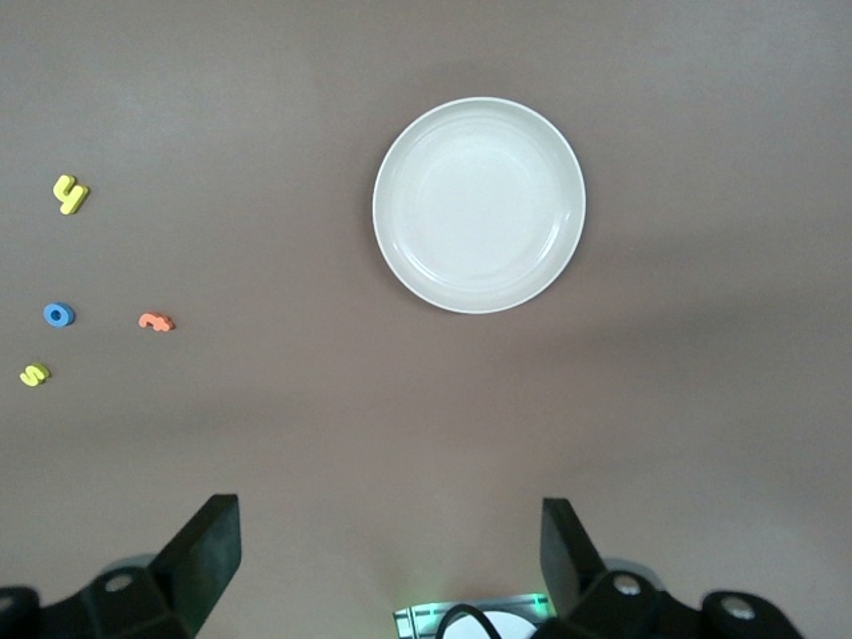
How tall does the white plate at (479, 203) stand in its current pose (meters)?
0.018 m
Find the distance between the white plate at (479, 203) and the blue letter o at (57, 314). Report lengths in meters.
0.451 m
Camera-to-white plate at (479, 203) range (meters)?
0.497 m
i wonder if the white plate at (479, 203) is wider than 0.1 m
Yes
